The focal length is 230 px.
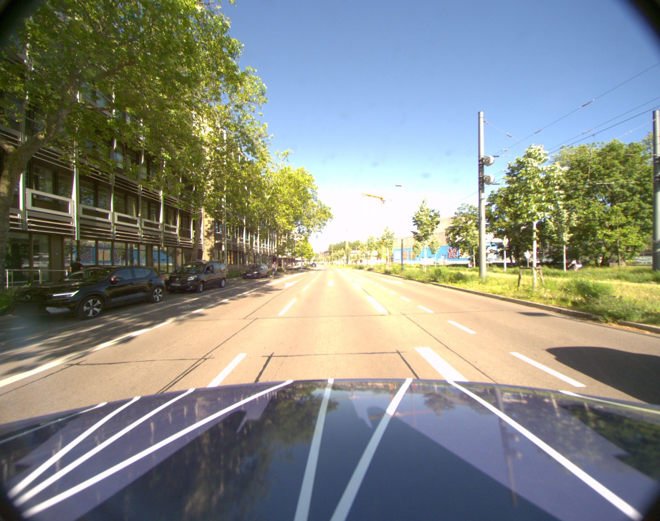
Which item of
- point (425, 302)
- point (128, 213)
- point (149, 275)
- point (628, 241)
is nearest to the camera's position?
point (425, 302)

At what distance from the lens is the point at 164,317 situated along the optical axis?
25.5 ft

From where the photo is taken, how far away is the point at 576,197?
101 ft

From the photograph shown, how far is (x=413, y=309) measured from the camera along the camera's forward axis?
25.6 feet

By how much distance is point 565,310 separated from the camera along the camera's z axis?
647 centimetres

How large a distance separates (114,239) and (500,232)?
5506 centimetres

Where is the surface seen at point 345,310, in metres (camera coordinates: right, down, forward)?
(0.49, 1.63, 8.01)

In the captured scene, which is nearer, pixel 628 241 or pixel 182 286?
pixel 182 286

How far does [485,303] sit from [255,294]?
34.9ft

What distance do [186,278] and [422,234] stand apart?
52.6 feet

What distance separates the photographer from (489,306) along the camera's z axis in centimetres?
790

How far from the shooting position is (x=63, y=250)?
49.1 ft

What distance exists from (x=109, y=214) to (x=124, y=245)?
2965mm

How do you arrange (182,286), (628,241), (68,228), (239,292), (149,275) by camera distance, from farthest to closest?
(628,241)
(68,228)
(239,292)
(182,286)
(149,275)

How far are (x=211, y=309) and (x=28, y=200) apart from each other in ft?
42.8

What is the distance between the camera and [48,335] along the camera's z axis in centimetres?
607

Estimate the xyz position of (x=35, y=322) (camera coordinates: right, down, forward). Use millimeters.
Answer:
(-8976, 1812, 7019)

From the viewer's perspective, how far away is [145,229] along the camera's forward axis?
20155mm

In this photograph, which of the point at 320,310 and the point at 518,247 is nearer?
the point at 320,310

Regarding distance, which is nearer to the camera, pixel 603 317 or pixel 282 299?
pixel 603 317

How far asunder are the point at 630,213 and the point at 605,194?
6.11 m

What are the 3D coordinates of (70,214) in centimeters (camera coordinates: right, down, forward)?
(-1609, -300, 1428)

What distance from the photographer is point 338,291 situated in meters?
12.8
